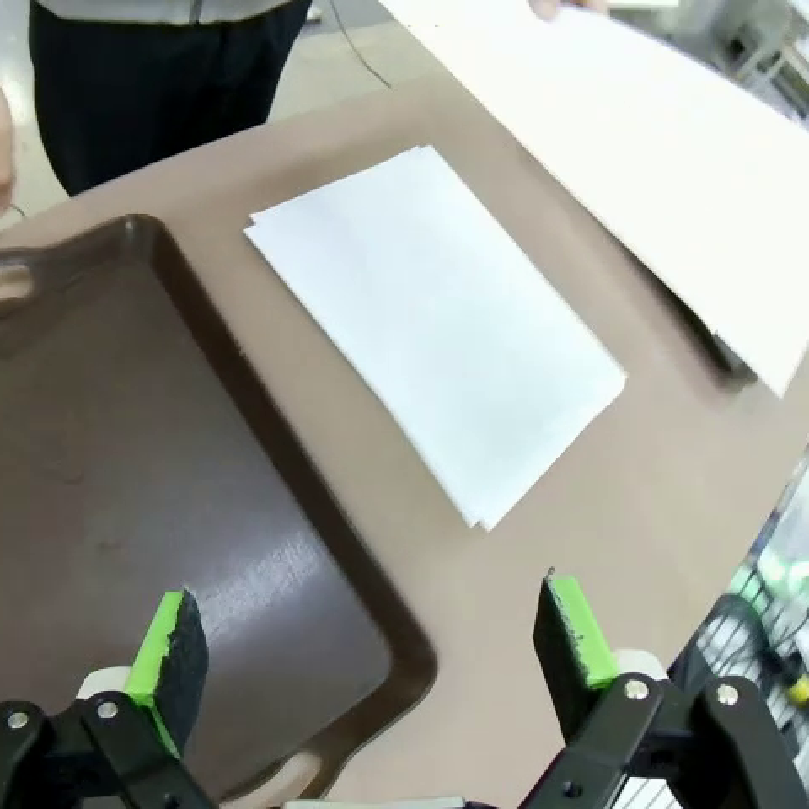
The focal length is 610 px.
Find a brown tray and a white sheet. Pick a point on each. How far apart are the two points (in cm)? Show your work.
Brown tray: pixel (59, 462), depth ≈ 36.3 cm
White sheet: pixel (486, 369), depth ≈ 48.5 cm
Difference in the image plane ≈ 30.5 cm
Depth difference = 48.5 - 36.3 = 12.2 cm
Total distance = sqrt(difference in the image plane^2 + depth difference^2) = sqrt(30.5^2 + 12.2^2) = 32.8 cm
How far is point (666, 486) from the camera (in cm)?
50.4
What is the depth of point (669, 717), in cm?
9.2
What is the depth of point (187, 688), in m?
0.118
